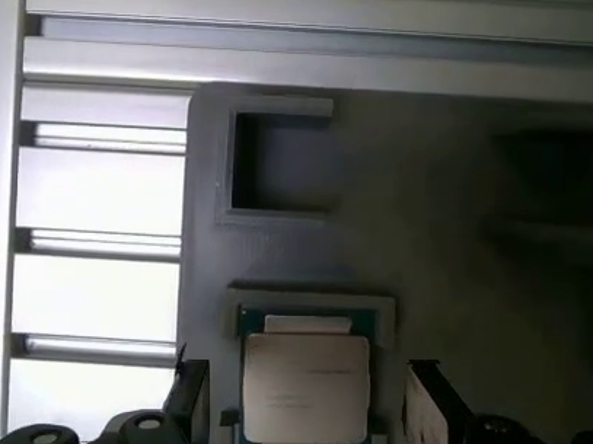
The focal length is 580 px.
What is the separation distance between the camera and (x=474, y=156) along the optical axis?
208 millimetres

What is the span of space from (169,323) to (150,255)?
2.6 centimetres

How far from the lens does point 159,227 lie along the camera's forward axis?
0.689 feet

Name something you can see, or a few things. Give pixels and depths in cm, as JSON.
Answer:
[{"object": "chip", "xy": [305, 393], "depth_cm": 19.5}]

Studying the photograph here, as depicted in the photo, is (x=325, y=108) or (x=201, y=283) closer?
(x=325, y=108)

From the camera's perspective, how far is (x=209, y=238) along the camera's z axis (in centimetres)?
20.4

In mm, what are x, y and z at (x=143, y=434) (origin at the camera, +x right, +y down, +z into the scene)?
(-28, 39, 105)

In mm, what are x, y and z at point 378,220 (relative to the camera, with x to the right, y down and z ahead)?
(29, -1, 208)

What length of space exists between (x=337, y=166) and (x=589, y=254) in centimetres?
9.6

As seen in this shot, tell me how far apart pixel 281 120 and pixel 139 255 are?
0.073m

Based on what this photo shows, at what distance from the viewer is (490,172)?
0.686 feet

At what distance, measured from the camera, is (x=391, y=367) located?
210mm

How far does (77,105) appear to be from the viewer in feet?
0.676

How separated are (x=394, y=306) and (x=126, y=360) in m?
0.101

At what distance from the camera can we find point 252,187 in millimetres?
204

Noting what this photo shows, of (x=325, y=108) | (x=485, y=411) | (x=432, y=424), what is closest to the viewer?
(x=432, y=424)

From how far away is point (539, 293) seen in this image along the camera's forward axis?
21.2cm

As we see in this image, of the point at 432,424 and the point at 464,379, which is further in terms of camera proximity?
the point at 464,379
